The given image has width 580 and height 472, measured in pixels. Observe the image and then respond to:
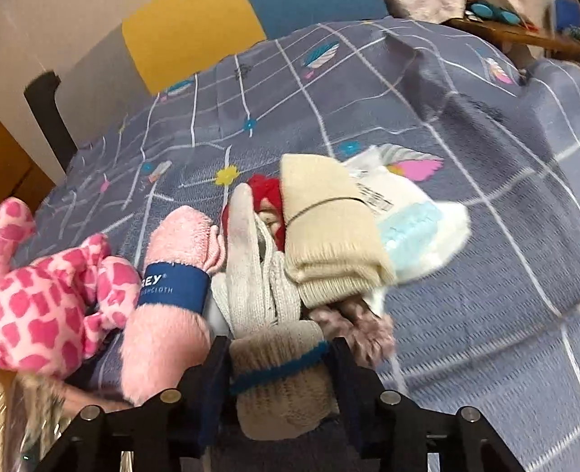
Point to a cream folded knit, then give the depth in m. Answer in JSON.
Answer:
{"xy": [327, 233], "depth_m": 0.123}

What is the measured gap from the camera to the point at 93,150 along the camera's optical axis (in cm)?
65.2

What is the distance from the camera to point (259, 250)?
0.135m

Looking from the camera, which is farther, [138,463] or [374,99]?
[374,99]

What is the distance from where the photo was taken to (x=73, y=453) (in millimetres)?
38

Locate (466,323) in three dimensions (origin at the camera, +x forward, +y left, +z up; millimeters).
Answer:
(122, -95, -43)

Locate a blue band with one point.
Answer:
[172,288]

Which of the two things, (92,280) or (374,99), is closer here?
(92,280)

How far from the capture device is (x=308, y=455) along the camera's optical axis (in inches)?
3.97

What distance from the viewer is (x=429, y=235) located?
0.444 ft

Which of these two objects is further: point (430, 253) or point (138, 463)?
point (430, 253)

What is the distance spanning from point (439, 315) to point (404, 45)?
0.332 meters

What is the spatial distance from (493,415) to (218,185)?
0.283 metres

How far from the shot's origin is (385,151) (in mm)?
221

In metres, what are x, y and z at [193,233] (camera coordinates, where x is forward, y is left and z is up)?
(0.160, 0.057, 0.002)

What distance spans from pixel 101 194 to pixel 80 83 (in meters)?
0.602

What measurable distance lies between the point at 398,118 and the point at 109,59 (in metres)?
0.878

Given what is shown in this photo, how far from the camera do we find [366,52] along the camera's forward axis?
335mm

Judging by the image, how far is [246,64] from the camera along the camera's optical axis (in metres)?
0.543
